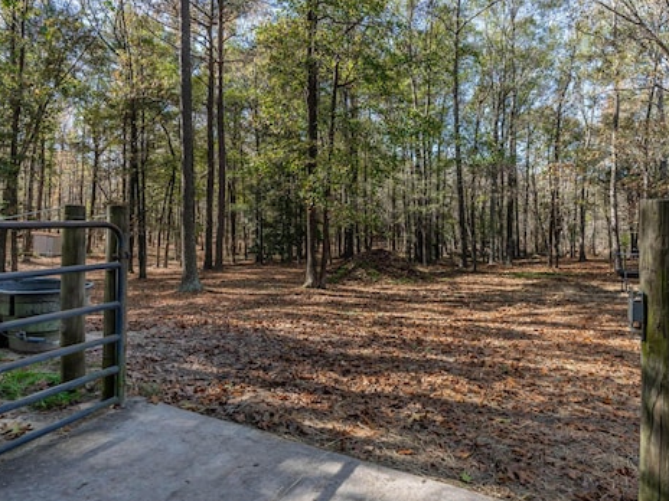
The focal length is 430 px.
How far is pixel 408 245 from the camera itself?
2658 centimetres

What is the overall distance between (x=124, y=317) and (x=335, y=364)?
2.57 metres

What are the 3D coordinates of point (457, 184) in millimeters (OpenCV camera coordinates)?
(5132, -2723, 17957)

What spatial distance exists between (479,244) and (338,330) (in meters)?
31.6

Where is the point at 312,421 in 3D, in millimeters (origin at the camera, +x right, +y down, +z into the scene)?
(-172, 1323, 3336)

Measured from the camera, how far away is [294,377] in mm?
4398

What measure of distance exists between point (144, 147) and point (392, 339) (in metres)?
13.3

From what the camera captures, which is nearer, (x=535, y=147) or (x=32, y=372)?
(x=32, y=372)

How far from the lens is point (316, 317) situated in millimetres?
8008

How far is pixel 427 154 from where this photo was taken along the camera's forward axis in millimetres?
21869

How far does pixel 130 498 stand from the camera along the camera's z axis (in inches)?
80.6

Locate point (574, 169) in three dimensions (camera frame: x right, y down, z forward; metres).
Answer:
(9.18, -3.11, 16.48)

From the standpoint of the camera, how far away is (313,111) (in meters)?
11.3

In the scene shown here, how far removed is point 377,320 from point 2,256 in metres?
11.0

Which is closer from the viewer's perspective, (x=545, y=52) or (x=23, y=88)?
(x=23, y=88)

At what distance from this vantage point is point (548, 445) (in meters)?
3.23

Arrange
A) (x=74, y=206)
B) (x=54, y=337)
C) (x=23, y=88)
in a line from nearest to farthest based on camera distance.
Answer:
(x=74, y=206), (x=54, y=337), (x=23, y=88)

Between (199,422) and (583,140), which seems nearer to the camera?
(199,422)

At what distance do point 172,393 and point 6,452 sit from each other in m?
1.30

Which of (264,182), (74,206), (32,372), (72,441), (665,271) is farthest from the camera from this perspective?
(264,182)

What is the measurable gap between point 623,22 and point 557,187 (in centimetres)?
1004

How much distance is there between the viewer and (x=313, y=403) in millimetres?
3715

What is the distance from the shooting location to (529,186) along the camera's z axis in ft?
93.3
